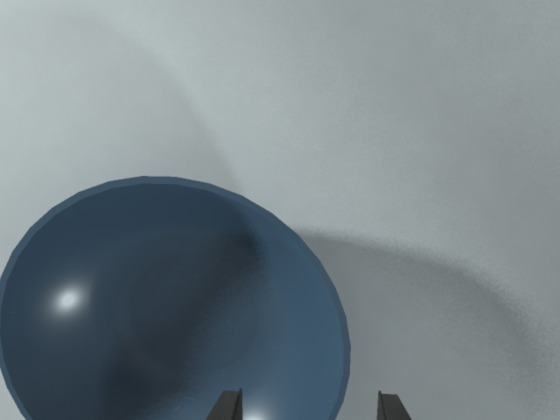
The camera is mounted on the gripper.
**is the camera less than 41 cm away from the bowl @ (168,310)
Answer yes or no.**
yes

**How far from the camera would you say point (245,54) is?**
About 22.9 cm.

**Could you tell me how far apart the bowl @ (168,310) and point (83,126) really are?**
The distance is about 9.8 cm.

